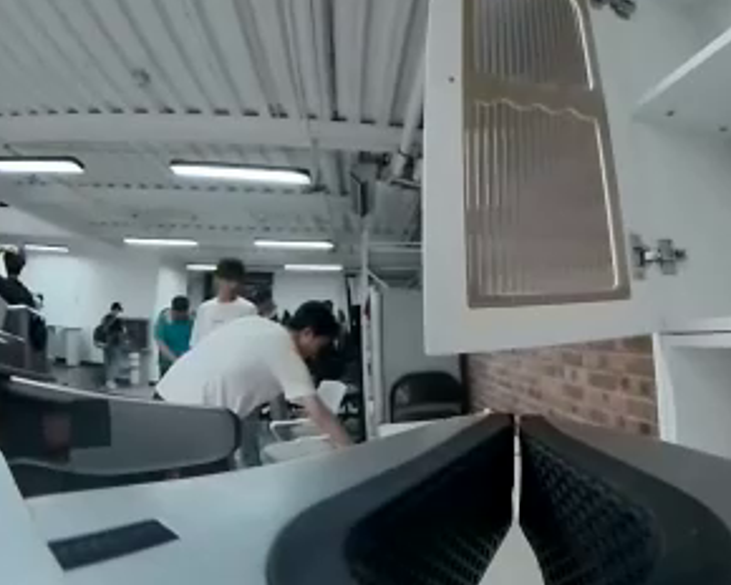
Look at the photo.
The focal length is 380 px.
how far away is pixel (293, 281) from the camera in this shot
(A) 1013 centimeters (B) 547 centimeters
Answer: B
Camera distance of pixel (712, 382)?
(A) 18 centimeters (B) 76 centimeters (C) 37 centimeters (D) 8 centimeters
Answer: C
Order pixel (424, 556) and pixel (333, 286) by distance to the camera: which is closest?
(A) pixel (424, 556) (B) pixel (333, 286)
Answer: A
